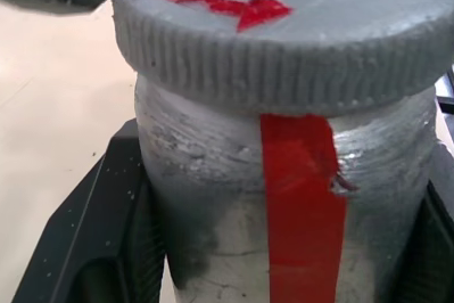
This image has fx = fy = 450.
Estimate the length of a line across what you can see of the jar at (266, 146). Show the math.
Physical size ≈ 4.2 cm
Endpoints: (140, 146), (432, 146)
Size in the image = 432 − 140 = 292 px
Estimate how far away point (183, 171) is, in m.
0.060
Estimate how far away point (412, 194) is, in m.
0.062
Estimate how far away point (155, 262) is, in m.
0.072
